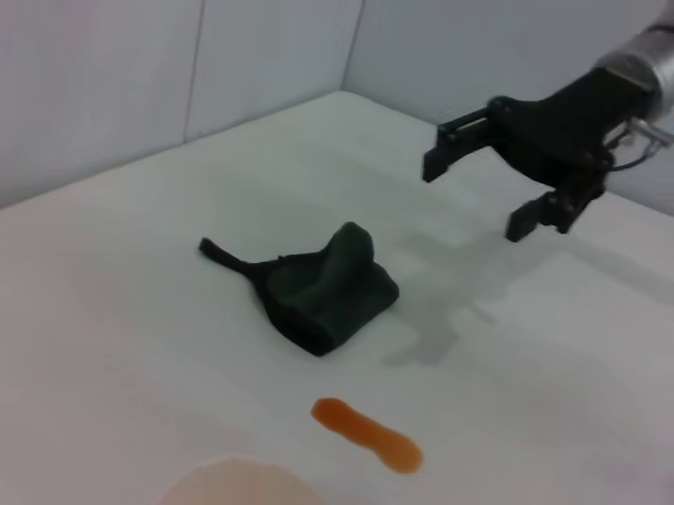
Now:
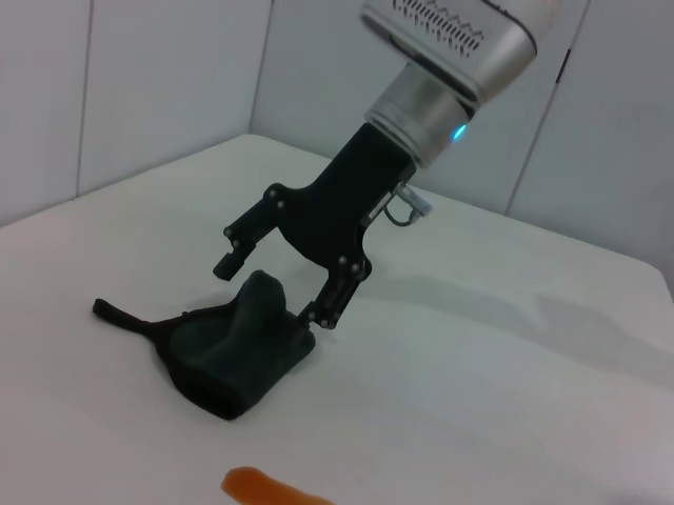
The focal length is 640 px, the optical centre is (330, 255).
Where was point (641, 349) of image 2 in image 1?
out of view
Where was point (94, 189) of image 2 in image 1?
[198, 138]
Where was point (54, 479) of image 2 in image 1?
[167, 391]
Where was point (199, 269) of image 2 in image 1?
[293, 218]
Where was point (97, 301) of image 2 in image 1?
[203, 239]
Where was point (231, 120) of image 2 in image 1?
[326, 76]
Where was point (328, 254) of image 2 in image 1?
moved
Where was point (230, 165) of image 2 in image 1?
[323, 121]
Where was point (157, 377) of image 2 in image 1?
[255, 312]
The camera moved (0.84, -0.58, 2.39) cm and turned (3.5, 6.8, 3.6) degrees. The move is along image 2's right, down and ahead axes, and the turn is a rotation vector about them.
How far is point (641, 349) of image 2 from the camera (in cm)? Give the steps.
In image 1: out of view, so can't triangulate
Depth by eye: about 61.6 cm
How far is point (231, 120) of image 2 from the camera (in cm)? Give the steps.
In image 1: (326, 76)
Lens distortion: small
Without the rotation = (326, 76) rotated by (-3.5, -6.8, -3.6) degrees = (240, 119)
Shift in x = 240 - 231 = 9 px, too small to triangulate
Depth by eye: about 87.6 cm
